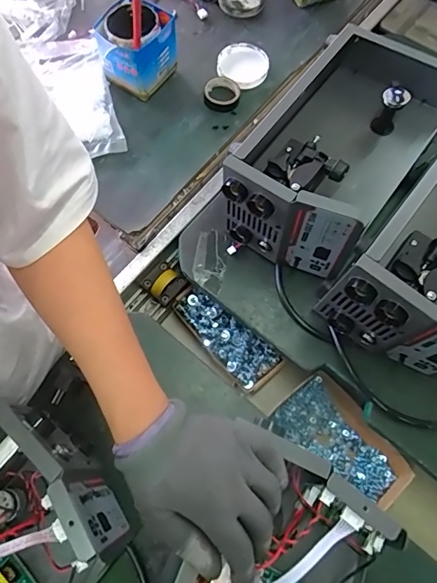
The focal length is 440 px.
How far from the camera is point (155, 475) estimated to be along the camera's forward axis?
13.57 inches

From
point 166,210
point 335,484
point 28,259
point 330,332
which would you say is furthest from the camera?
point 166,210

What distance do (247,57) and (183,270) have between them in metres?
0.400

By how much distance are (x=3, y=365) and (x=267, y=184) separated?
0.331 metres

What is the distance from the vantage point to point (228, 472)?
35.8 centimetres

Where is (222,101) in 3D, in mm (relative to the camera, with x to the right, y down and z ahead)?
(6, -312, 703)

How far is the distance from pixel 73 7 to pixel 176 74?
9.04 inches

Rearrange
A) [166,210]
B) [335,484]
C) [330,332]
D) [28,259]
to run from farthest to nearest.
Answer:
[166,210] > [330,332] > [335,484] > [28,259]

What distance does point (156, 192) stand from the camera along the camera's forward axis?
671mm

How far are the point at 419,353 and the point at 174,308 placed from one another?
32.3 cm

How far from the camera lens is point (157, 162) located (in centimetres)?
66.4

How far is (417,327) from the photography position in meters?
0.468

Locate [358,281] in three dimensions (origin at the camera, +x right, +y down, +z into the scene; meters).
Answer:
(0.144, -0.012, 0.467)

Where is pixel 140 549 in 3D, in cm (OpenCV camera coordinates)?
(-8.8, 28.6, 50.3)

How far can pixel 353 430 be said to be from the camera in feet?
2.083

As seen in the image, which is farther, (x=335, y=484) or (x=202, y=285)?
(x=202, y=285)

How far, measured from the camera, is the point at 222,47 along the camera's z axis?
73.0cm

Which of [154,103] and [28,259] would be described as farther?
[154,103]

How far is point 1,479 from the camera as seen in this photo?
423 millimetres

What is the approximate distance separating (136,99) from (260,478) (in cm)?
60.5

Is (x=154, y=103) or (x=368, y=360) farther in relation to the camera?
(x=154, y=103)

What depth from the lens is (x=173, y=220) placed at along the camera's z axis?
0.646m

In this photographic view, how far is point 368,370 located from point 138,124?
51.0cm
